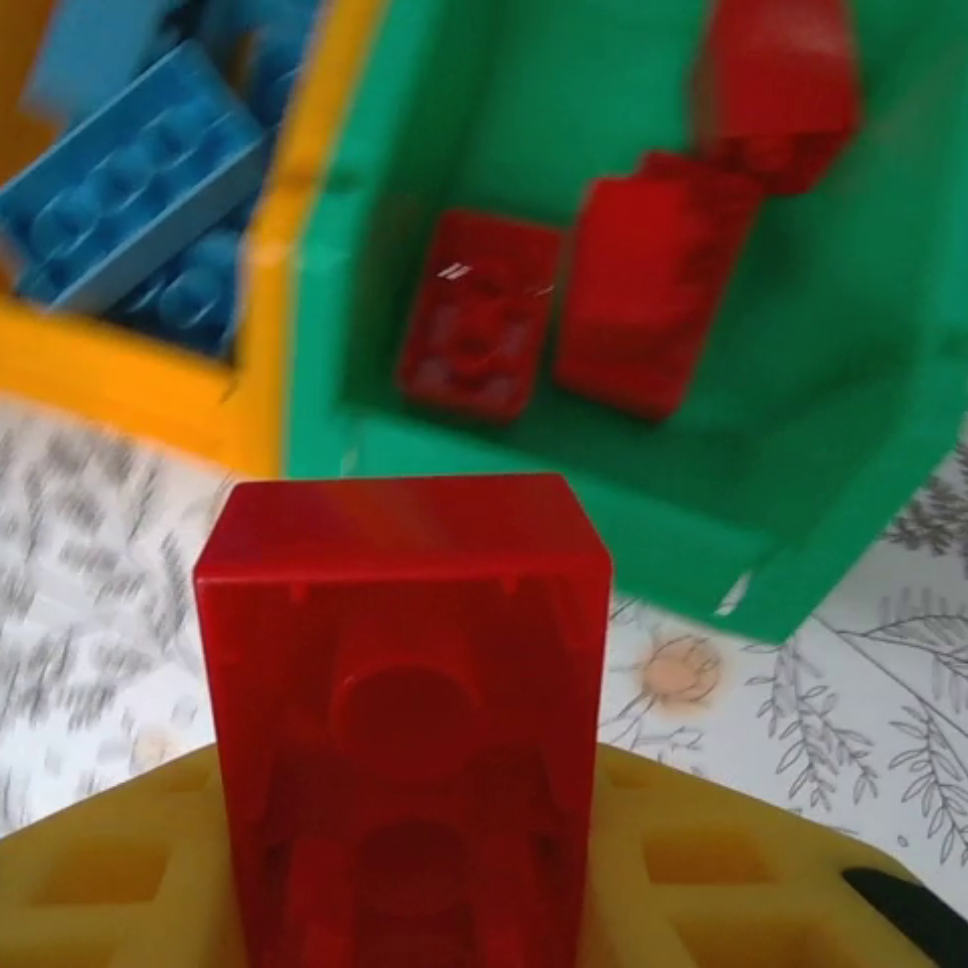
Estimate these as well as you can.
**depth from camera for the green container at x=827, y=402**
The z-distance from the camera to the green container at x=827, y=402 is 172 millimeters.

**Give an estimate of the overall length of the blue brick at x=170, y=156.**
The actual length of the blue brick at x=170, y=156 is close to 68 millimeters.

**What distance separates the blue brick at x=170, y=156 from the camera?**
The scene depth at the blue brick at x=170, y=156 is 190 millimeters.

